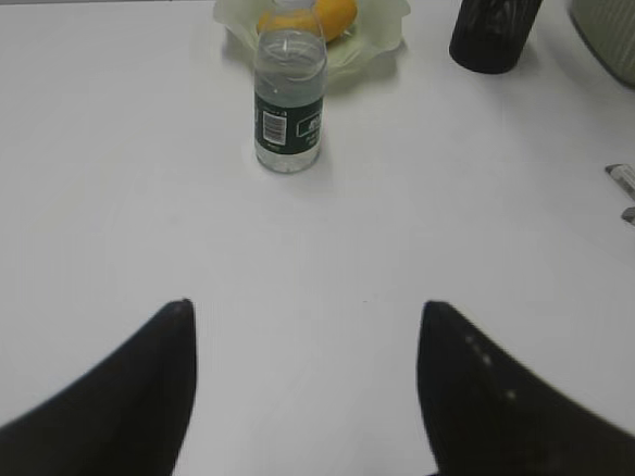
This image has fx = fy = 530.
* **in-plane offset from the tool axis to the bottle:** 0.006 m left, 0.034 m up.
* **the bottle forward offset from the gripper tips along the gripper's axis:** 0.300 m.
